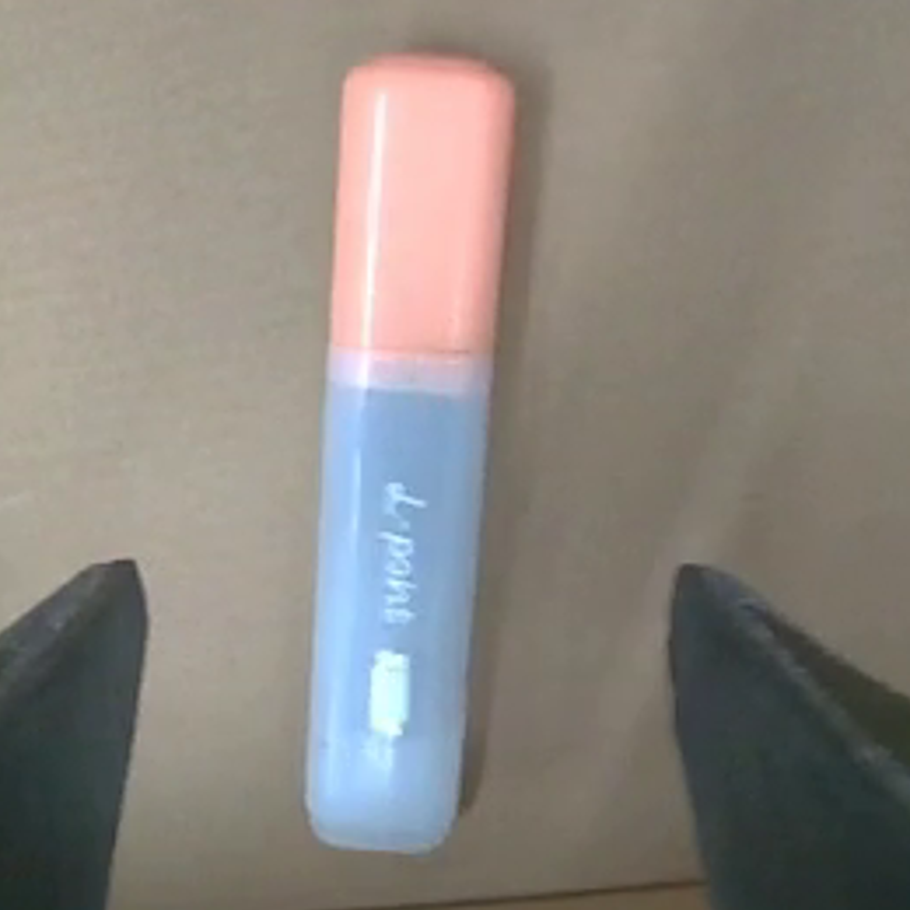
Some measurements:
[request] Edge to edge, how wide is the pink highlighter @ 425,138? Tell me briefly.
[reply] Just about 2.3 centimeters.
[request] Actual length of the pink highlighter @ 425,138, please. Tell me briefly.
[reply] around 11.8 centimeters
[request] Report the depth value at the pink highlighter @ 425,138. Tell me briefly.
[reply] I'd say 18.7 centimeters.
